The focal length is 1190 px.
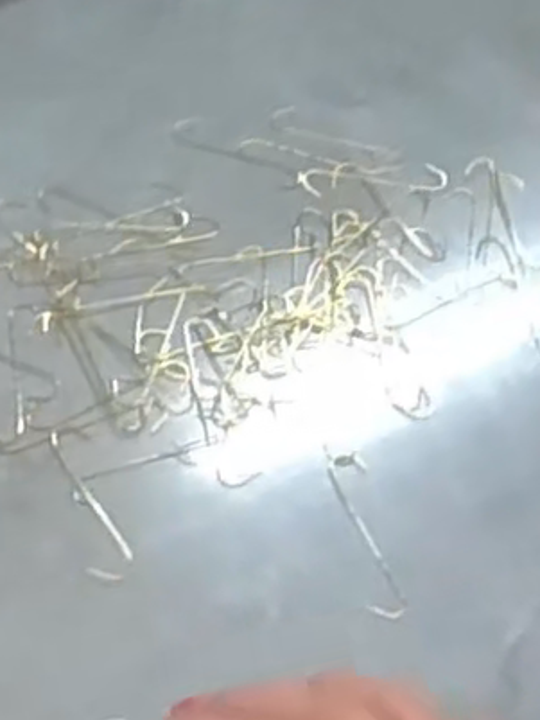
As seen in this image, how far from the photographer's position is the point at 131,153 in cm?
51.2

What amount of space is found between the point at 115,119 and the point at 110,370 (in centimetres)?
13.5

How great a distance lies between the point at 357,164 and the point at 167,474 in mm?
182

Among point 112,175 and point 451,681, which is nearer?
point 451,681

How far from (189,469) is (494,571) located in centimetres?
11.2

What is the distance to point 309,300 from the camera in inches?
18.91

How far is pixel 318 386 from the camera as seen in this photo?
0.458m

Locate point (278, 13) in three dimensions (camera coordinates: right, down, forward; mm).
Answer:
(5, -174, 589)

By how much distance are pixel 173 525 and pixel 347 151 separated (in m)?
0.205

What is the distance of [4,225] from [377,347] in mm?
160

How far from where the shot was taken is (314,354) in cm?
46.6

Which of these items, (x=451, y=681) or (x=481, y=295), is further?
(x=481, y=295)

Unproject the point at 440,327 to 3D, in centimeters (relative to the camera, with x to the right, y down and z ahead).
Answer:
(6.8, -1.3, 48.0)

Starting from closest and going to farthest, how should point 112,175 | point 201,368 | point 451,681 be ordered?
point 451,681 < point 201,368 < point 112,175

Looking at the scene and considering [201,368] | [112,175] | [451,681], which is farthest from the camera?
[112,175]

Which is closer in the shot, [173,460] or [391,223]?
[173,460]

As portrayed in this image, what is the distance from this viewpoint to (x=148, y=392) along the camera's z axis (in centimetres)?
44.4

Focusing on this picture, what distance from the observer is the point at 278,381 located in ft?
1.499

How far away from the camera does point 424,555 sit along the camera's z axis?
1.387 ft

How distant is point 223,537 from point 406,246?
0.159 m

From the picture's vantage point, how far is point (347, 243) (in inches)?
19.74

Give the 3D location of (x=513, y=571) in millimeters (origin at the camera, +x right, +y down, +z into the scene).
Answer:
(85, 74, 426)

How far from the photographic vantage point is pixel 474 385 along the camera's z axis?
46.3 centimetres
